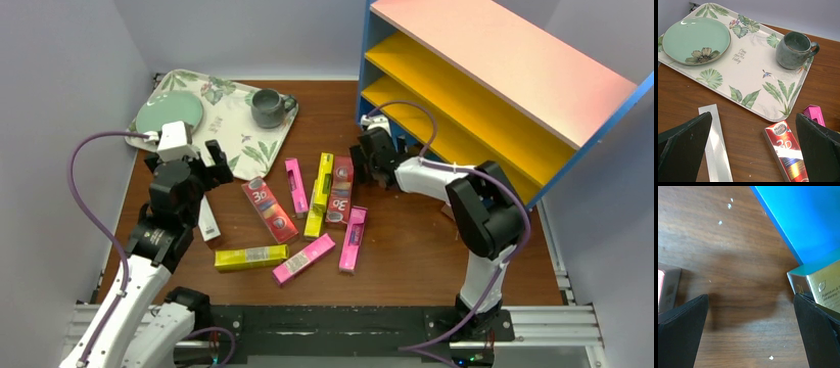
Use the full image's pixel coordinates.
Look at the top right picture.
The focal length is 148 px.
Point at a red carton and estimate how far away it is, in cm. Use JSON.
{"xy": [789, 155], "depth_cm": 32.1}
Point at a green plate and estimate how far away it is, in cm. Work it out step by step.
Location: (694, 39)
Endpoints: (661, 43), (730, 38)
Span in the image = √((730 - 661)² + (43 - 38)²) = 69 px
Actual span ≈ 19.7 cm
Depth = focal length · actual span / span in the image = 148 · 19.7 / 69 = 42.3 cm
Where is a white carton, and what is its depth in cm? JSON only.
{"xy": [717, 147], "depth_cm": 31.1}
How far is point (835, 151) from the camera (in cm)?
7.2
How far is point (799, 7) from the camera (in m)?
0.517
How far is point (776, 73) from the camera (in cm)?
45.7
